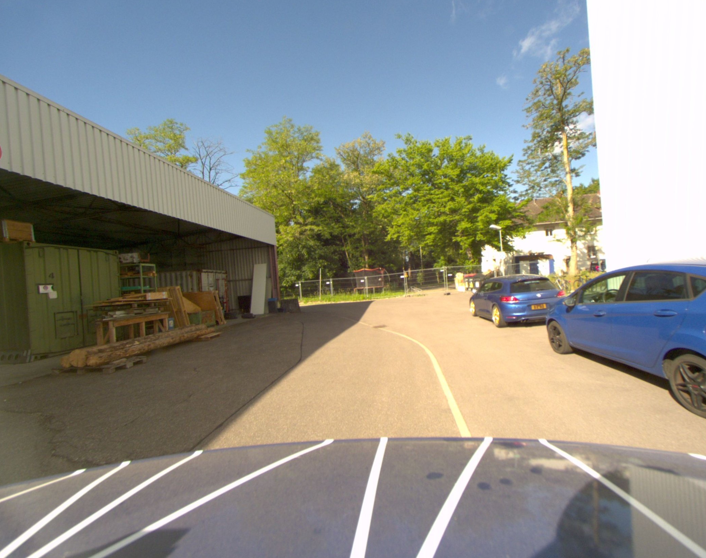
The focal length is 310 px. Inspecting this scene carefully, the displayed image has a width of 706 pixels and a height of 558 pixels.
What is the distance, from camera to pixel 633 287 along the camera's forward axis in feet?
11.0

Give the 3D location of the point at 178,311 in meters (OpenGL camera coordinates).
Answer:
(-6.01, -1.15, -11.58)

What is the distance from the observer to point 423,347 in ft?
24.9

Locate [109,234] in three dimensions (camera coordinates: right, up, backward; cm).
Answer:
(-1217, 223, -1723)

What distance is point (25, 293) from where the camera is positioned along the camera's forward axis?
833 cm

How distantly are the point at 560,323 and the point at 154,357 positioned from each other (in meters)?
9.11

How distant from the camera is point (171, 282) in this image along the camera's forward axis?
16622 millimetres

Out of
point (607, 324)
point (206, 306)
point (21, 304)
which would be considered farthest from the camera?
point (206, 306)

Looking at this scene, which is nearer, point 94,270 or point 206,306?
point 94,270

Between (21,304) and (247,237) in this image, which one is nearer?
(21,304)

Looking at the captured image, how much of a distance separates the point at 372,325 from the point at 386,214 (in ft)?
69.0

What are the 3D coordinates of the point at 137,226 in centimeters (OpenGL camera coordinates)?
(-1042, 259, -1654)

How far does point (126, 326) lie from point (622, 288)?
36.1 feet

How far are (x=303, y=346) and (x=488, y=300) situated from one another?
5361 mm

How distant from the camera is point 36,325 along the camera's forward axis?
8460mm

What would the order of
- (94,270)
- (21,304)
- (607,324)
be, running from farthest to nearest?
(94,270)
(21,304)
(607,324)

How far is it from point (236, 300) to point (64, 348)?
1006 centimetres

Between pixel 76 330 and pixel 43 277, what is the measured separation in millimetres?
1604

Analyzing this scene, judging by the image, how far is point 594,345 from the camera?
3767 mm

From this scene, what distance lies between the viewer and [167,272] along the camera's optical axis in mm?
17877

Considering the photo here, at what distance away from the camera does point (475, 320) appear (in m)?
10.1

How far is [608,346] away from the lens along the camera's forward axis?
355cm

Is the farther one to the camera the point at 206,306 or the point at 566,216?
the point at 566,216
